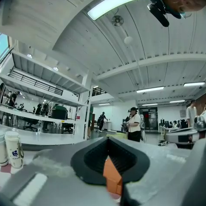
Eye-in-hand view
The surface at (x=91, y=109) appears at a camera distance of 2.57 meters.
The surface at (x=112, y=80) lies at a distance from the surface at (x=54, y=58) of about 2.31 meters.
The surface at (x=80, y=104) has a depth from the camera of 1.47 meters.
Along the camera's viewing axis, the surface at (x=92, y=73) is 2.35 meters out.
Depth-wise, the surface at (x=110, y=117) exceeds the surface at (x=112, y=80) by 2.05 meters.
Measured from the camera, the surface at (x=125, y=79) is 2.60 meters away.
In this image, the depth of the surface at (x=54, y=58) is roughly 1.42 meters.
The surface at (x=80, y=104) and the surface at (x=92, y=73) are 1.49 meters apart.
